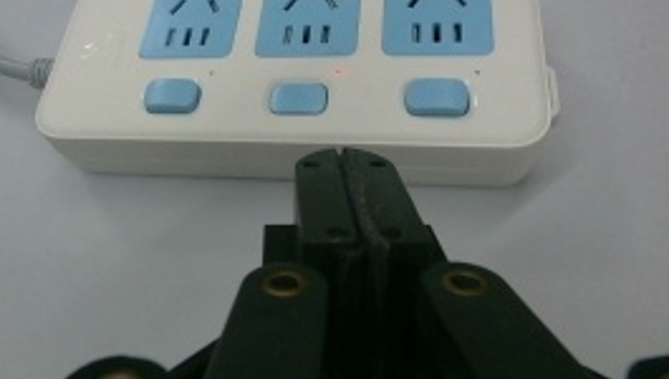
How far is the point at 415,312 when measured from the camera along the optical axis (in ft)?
0.250

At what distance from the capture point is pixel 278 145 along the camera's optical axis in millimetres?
168

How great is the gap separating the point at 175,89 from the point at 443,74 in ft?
0.279

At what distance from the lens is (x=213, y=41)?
0.183m

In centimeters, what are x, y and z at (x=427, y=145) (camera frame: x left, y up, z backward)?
(-2.7, 1.3, -16.1)

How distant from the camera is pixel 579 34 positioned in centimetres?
21.0

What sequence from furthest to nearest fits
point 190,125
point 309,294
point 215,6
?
point 215,6, point 190,125, point 309,294

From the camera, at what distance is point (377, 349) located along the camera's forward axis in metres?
0.080

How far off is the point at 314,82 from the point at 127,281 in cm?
9.2

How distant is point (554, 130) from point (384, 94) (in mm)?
66

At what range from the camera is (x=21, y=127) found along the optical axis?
0.214m

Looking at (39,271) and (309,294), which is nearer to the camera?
(309,294)

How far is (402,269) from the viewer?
8.0cm

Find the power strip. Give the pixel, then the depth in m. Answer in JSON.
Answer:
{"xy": [304, 69], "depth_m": 0.175}

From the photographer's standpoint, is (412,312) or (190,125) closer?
(412,312)

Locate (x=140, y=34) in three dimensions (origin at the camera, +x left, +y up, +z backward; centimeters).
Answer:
(7.0, 5.6, -18.9)

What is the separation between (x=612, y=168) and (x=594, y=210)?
17mm

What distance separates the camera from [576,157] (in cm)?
18.9
